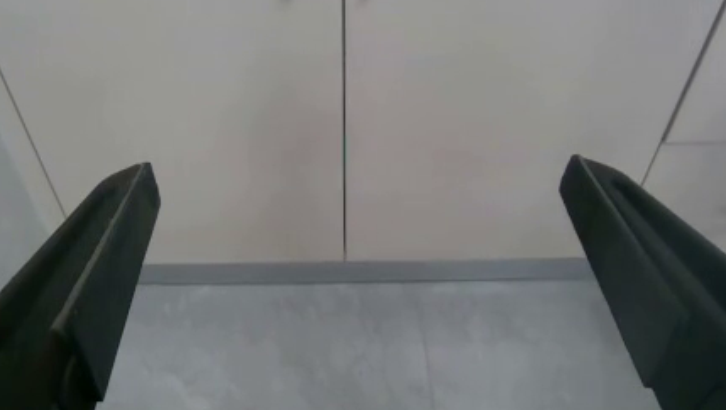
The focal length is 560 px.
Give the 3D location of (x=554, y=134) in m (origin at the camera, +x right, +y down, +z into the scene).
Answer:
(0.239, -0.089, 0.712)

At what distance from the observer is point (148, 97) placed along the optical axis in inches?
24.80

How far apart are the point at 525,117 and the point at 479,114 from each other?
58 millimetres

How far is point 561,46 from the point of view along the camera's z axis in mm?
628

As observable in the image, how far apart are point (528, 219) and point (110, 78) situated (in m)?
0.594

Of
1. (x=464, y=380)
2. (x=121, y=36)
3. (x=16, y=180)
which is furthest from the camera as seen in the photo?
(x=464, y=380)

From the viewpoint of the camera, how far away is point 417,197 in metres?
0.770

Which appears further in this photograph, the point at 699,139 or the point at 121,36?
the point at 699,139

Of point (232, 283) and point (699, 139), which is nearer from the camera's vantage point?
point (699, 139)

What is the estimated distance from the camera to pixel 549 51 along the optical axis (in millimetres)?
632

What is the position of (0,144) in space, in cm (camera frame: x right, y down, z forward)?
(-45.3, -7.5, 64.4)

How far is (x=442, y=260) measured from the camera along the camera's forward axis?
867 mm

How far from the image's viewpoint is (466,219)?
0.809 m

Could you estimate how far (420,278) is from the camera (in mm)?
958

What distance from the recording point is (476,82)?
65.2 centimetres

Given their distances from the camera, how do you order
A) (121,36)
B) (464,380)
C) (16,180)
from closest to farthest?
(121,36) < (16,180) < (464,380)

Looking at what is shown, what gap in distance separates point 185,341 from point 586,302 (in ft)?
2.162

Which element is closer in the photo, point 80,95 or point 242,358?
point 80,95

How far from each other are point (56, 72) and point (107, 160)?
131 millimetres

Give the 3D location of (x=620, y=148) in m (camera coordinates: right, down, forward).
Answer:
(0.330, -0.073, 0.734)

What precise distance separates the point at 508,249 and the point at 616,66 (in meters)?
0.318

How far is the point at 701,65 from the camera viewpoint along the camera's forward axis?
65.7cm

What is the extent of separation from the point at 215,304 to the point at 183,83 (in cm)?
42.3
